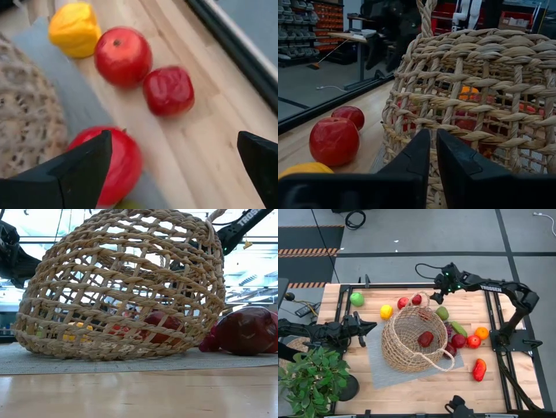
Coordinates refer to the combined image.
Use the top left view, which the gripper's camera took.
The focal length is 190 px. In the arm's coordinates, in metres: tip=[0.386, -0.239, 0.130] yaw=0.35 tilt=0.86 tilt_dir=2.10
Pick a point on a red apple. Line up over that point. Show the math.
Red apple: at (122, 56)
Going straight down, the gripper lands at: (191, 170)
Gap right in the image ≈ -0.068 m
Gap up in the image ≈ 0.123 m
Image right, in the arm's axes = (cos(yaw), sin(yaw)) = (cos(0.35), sin(0.35)) = (0.939, 0.343)
Image up, in the arm's axes = (-sin(yaw), cos(yaw)) = (-0.343, 0.939)
Move = gap right × image right + gap up × image up = -0.068 × (0.939, 0.343) + 0.123 × (-0.343, 0.939) = (-0.106, 0.092) m
New position = tip + move = (0.386, -0.239) + (-0.106, 0.092) = (0.280, -0.147) m
Distance to move = √((-0.106)² + 0.092²) = 0.140 m
Lined up before the move (within 0.02 m)? 0.140 ≥ 0.02, so no
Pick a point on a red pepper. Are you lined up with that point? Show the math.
Red pepper: at (168, 90)
Going straight down, the gripper lands at: (191, 170)
Gap right in the image ≈ -0.016 m
Gap up in the image ≈ 0.081 m
Image right, in the arm's axes = (cos(yaw), sin(yaw)) = (cos(0.35), sin(0.35)) = (0.939, 0.343)
Image up, in the arm's axes = (-sin(yaw), cos(yaw)) = (-0.343, 0.939)
Move = gap right × image right + gap up × image up = -0.016 × (0.939, 0.343) + 0.081 × (-0.343, 0.939) = (-0.043, 0.071) m
New position = tip + move = (0.386, -0.239) + (-0.043, 0.071) = (0.343, -0.168) m
Distance to move = √((-0.043)² + 0.071²) = 0.083 m
Lined up (within 0.02 m)? 0.083 ≥ 0.02, so no
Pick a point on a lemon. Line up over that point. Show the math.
Lemon: at (75, 29)
Going straight down, the gripper lands at: (191, 170)
Gap right in the image ≈ -0.153 m
Gap up in the image ≈ 0.195 m
Image right, in the arm's axes = (cos(yaw), sin(yaw)) = (cos(0.35), sin(0.35)) = (0.939, 0.343)
Image up, in the arm's axes = (-sin(yaw), cos(yaw)) = (-0.343, 0.939)
Move = gap right × image right + gap up × image up = -0.153 × (0.939, 0.343) + 0.195 × (-0.343, 0.939) = (-0.211, 0.131) m
New position = tip + move = (0.386, -0.239) + (-0.211, 0.131) = (0.175, -0.108) m
Distance to move = √((-0.211)² + 0.131²) = 0.248 m
Lined up before the move (within 0.02 m)? 0.248 ≥ 0.02, so no
